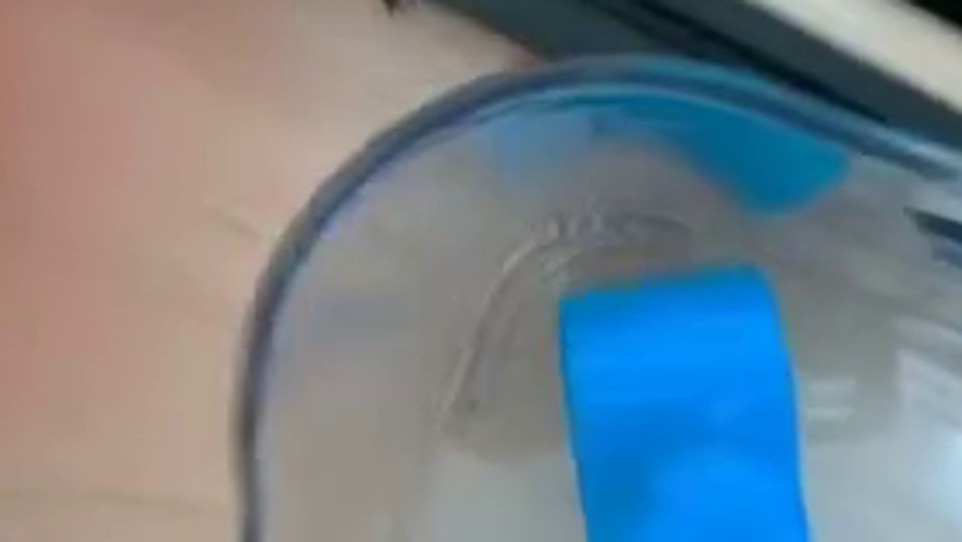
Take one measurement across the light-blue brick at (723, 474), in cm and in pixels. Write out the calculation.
True span ≈ 2.8 cm
Edges: (580, 495), (802, 463)
Apparent span = sqrt((802 - 580)^2 + (495 - 463)^2) = 224 px
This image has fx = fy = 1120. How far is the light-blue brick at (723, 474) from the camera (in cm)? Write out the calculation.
Distance = focal length * true span / apparent span = 1120 * 2.8 / 224 = 14.0 cm
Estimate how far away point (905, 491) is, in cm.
19.9
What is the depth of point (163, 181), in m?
0.179
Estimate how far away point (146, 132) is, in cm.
17.7
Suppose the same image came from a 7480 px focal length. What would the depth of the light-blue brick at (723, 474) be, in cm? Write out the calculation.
Distance = focal length * true span / apparent span = 7480 * 2.8 / 224 = 93.5 cm
